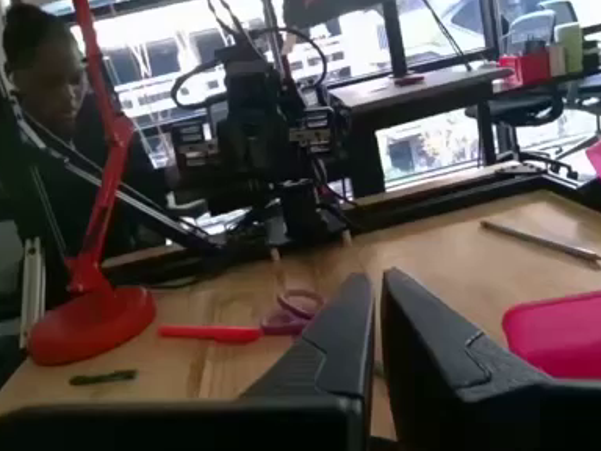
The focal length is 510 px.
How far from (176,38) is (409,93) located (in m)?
2.498

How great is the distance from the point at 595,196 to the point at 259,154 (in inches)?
17.29

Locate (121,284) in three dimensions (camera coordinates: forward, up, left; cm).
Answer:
(75.1, -8.4, 25.8)

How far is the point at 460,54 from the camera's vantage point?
2.949 meters

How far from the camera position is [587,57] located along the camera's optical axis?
2133mm

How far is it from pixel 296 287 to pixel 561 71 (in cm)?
202.5

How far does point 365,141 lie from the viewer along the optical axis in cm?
102.0

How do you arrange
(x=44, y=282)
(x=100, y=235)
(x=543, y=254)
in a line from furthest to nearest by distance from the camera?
(x=44, y=282) > (x=100, y=235) > (x=543, y=254)

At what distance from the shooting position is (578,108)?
8.074 ft

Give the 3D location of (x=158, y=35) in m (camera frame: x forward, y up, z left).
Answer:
(3.105, 1.165, 0.862)

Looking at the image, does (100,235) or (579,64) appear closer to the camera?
(100,235)

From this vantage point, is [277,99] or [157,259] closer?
[277,99]

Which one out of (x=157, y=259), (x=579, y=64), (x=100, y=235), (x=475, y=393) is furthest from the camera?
(x=579, y=64)

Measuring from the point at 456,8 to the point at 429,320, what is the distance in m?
3.360

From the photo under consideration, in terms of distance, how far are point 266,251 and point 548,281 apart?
378 millimetres

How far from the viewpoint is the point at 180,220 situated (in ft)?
2.482

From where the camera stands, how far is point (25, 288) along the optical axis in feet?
2.200

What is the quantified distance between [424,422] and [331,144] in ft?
1.719

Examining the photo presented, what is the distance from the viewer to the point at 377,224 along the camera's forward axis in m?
0.755

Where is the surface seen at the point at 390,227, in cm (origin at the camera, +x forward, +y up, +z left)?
(75.1, -0.3, -13.5)

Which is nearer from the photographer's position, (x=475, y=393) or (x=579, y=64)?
(x=475, y=393)

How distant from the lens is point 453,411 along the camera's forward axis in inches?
2.31

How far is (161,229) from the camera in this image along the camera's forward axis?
71.1cm
